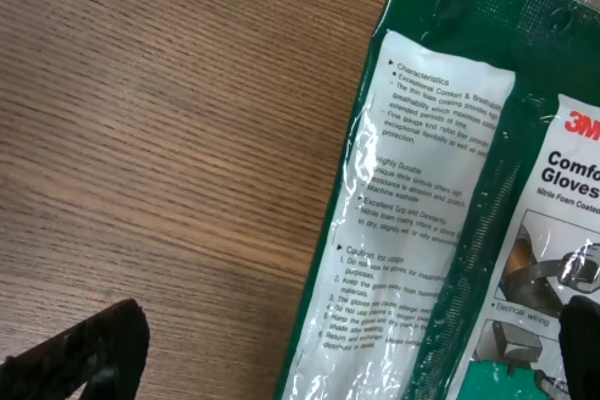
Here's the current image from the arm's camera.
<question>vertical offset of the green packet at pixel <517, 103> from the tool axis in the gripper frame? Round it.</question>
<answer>up 3 cm</answer>
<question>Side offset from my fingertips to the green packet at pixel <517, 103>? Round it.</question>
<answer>right 6 cm</answer>
